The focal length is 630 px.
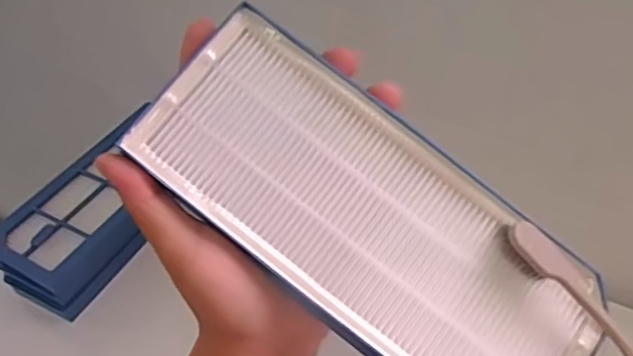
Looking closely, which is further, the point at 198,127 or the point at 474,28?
the point at 474,28

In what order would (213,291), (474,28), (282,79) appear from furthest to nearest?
1. (474,28)
2. (282,79)
3. (213,291)

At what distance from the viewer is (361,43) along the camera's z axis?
455mm

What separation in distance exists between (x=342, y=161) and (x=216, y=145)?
0.054 metres

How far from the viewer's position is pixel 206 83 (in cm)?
26.3

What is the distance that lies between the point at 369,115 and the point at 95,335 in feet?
1.536

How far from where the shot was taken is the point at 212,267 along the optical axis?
0.246 m

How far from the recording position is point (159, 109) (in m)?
0.257

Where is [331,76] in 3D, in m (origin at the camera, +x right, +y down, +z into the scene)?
(0.006, -0.044, 0.274)

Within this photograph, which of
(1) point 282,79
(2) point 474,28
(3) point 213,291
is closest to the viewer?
(3) point 213,291

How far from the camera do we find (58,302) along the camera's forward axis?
476 millimetres

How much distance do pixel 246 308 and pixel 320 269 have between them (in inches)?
1.35

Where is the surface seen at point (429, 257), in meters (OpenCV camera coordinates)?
(0.047, 0.034, 0.264)

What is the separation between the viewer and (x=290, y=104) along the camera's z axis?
0.891 feet

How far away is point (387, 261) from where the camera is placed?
0.264m

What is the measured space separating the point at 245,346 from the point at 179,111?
0.100 meters

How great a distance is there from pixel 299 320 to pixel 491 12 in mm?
246

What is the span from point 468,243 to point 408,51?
209 mm

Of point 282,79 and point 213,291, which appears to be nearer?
point 213,291

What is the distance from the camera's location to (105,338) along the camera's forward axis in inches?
24.67

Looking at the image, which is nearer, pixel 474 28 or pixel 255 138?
pixel 255 138

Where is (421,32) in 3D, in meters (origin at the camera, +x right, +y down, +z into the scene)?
(0.070, -0.097, 0.430)

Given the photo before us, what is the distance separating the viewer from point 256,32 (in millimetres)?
273
